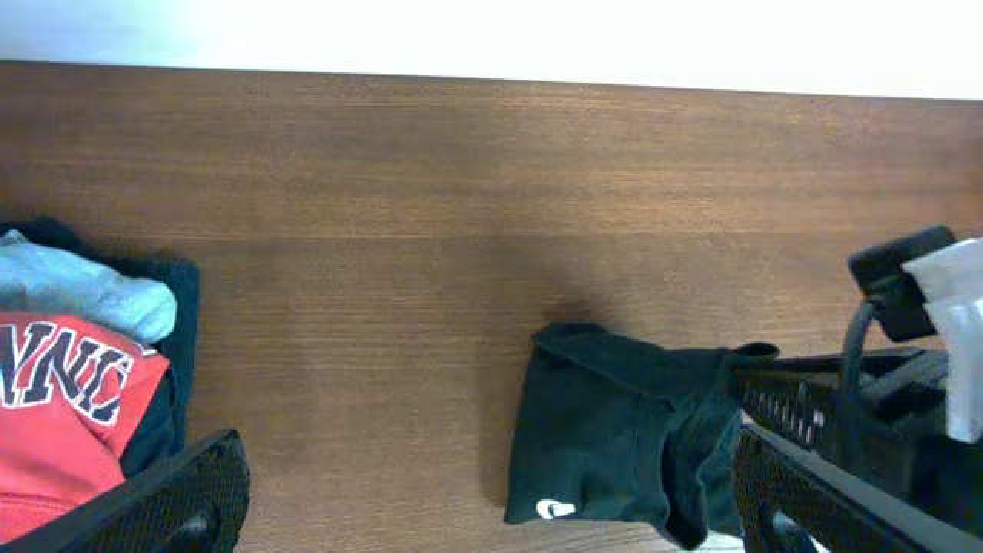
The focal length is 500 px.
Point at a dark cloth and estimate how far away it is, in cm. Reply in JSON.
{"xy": [630, 415], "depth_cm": 34.7}
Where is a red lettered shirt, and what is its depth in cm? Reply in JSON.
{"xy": [80, 375], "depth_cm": 25.4}
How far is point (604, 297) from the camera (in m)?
0.419
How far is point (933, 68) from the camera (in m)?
0.477
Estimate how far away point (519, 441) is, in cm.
36.3
